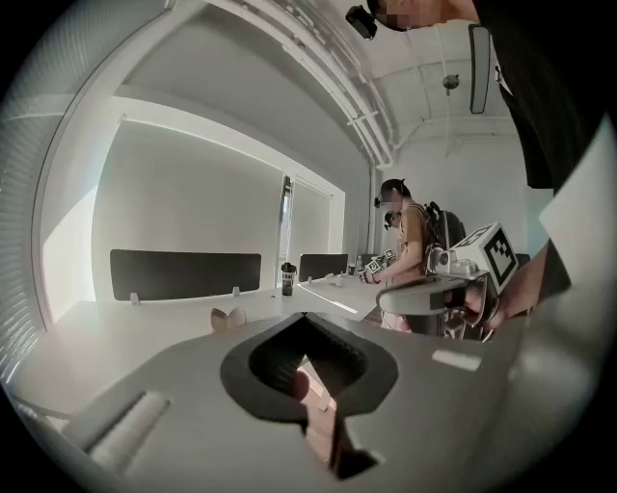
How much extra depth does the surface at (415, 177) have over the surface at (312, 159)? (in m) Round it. roughly 0.9 metres
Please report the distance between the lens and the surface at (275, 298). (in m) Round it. roughly 0.8 metres
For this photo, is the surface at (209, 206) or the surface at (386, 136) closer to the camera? the surface at (209, 206)
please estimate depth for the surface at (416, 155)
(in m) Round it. roughly 2.1 metres
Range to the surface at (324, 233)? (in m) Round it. roughly 1.7 metres
